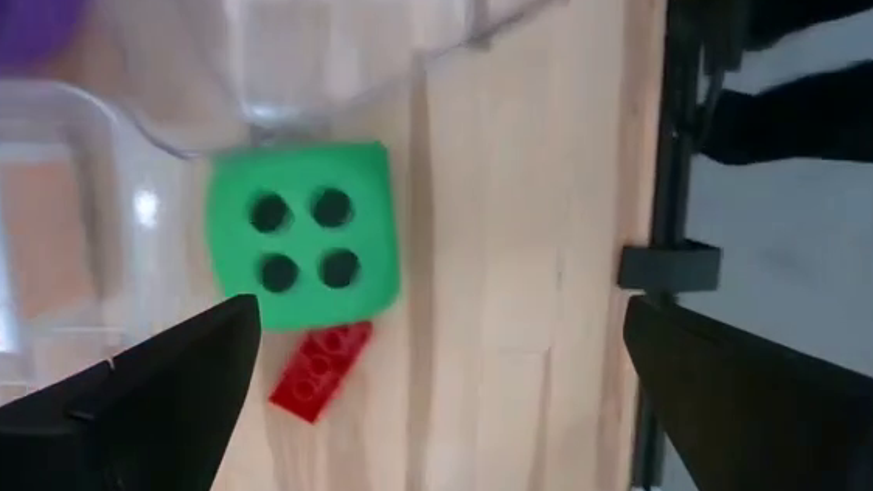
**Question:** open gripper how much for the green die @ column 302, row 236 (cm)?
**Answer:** 8.0 cm

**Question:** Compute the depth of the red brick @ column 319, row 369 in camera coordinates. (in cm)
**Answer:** 28.0 cm

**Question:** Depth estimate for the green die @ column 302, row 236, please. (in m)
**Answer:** 0.209 m

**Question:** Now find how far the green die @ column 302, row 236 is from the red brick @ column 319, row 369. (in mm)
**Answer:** 103 mm

